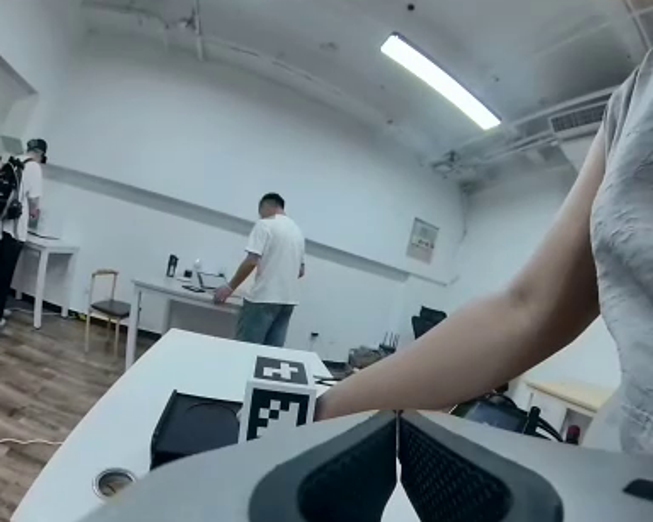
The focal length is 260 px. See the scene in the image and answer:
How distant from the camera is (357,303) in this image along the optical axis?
10.502 feet

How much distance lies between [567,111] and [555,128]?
0.622 feet

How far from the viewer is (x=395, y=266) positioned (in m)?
3.287

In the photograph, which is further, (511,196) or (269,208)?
(511,196)

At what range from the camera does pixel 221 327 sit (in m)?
2.838

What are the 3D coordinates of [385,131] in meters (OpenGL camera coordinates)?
(0.695, 1.716, -3.178)

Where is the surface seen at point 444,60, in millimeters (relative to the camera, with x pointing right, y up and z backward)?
(991, 1977, -1987)

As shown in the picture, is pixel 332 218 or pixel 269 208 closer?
pixel 269 208

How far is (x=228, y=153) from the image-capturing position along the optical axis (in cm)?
279.6

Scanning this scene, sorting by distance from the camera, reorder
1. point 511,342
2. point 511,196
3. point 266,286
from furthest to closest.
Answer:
point 511,196 → point 266,286 → point 511,342

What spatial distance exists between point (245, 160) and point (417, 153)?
2.215 meters

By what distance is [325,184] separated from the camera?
3052 mm

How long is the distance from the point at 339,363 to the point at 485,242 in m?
2.554

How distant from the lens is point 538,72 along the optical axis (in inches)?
61.98

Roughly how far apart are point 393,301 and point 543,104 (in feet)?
9.707

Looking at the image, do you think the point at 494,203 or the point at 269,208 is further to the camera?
the point at 494,203

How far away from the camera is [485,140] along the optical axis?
2.618 metres

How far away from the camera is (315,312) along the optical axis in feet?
10.066

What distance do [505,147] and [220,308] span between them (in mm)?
3365

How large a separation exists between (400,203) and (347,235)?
866 mm

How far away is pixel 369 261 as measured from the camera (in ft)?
10.599

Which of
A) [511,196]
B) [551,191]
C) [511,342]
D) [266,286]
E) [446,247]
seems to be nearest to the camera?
[511,342]

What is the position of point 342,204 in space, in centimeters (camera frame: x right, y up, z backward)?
(18.0, 67.6, -310.9)
